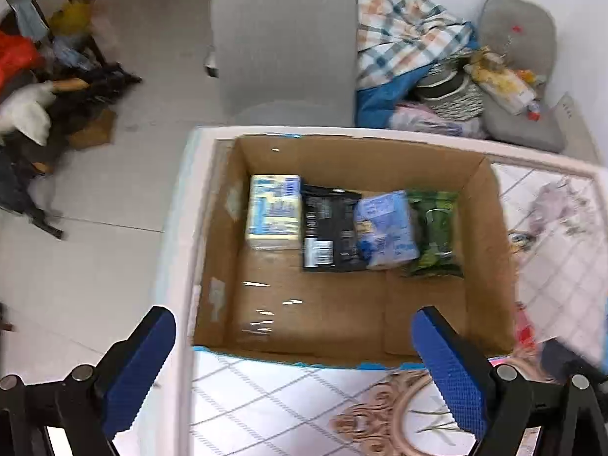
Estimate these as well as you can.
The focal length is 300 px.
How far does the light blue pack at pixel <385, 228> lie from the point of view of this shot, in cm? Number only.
37.2
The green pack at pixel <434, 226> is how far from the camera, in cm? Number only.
34.2
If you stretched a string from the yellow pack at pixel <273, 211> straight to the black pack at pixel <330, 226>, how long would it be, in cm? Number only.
7.5
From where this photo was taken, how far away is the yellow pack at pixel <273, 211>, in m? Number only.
0.366
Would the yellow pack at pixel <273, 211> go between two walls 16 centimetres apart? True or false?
true
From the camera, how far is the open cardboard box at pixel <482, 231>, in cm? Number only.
33.1
